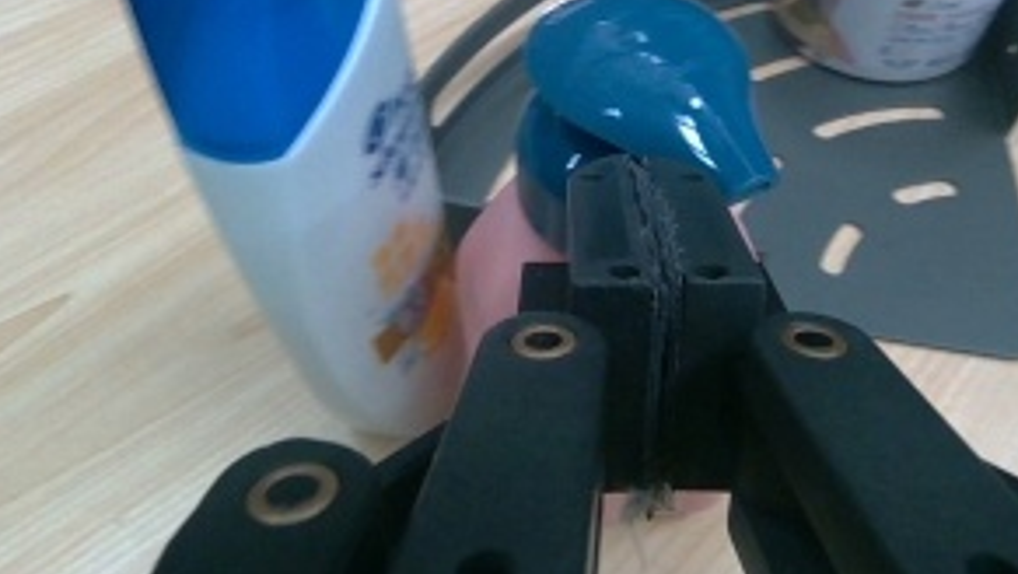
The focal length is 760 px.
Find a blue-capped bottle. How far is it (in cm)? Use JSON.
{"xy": [302, 127], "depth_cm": 12.5}
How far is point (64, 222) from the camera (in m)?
0.278
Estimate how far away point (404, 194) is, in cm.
16.1
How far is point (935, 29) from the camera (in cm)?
29.5
